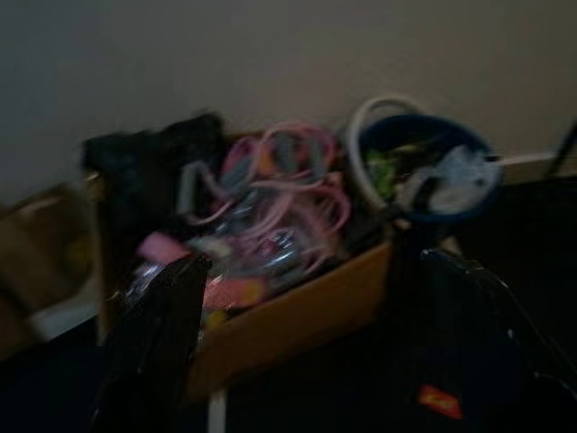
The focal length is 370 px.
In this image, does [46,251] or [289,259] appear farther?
[46,251]

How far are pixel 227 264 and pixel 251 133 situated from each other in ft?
1.144

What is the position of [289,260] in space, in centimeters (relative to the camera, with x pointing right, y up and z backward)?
(-0.6, -7.4, -60.4)

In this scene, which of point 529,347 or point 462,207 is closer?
point 529,347

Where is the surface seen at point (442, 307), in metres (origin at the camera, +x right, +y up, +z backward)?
(0.041, -0.025, -0.101)

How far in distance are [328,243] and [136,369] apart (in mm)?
556

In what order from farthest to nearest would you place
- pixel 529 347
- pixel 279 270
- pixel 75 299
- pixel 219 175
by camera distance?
pixel 75 299 > pixel 219 175 > pixel 279 270 > pixel 529 347

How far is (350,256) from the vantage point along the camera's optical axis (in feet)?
2.035

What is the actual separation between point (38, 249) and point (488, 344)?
0.904 meters

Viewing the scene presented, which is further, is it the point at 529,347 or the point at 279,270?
the point at 279,270

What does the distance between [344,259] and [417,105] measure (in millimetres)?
448

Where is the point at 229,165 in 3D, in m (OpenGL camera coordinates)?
(-0.121, 0.093, -0.703)

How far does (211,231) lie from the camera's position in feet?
2.189

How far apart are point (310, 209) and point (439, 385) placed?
0.476m

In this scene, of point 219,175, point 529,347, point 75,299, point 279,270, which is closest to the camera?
point 529,347

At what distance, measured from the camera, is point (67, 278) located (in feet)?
2.718

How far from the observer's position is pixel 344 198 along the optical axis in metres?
0.692

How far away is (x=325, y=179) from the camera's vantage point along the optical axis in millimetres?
686

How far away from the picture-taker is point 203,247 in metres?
0.631

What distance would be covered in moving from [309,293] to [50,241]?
59.4 centimetres

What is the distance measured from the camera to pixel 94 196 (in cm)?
70.8

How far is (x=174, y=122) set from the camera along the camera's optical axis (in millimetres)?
794

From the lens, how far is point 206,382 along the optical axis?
2.221ft
